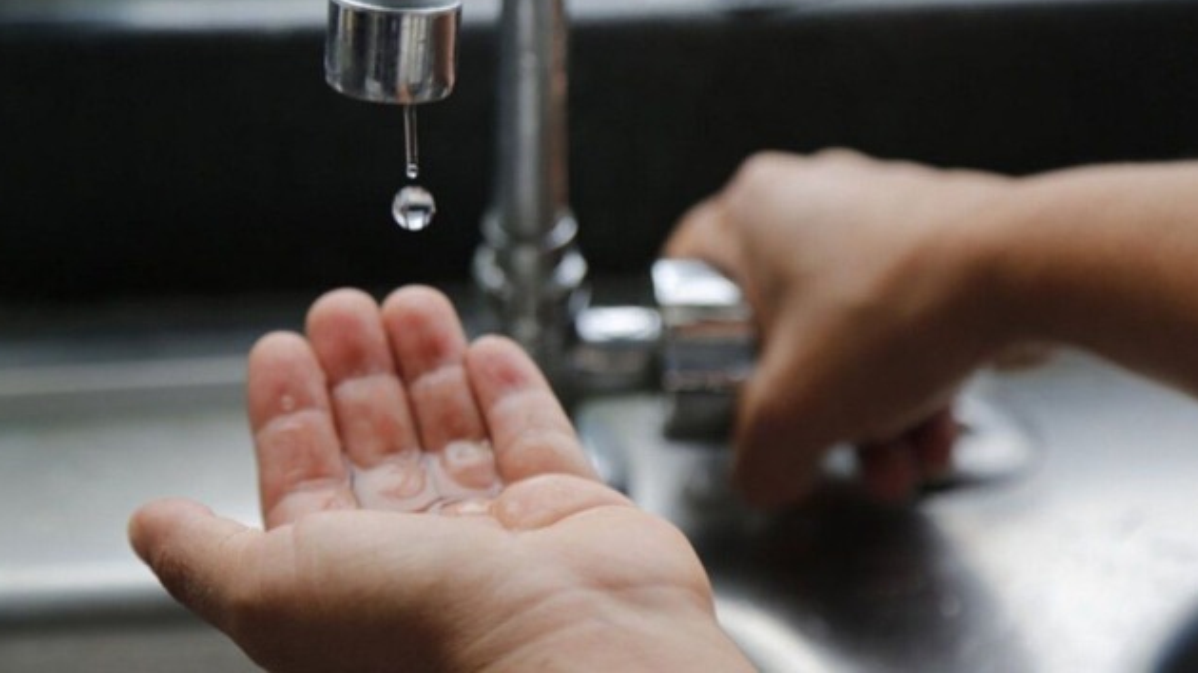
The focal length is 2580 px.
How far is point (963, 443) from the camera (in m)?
0.773
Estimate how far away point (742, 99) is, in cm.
79.4
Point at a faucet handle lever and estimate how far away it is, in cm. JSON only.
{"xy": [702, 346], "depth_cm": 72.5}
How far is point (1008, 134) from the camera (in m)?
0.815
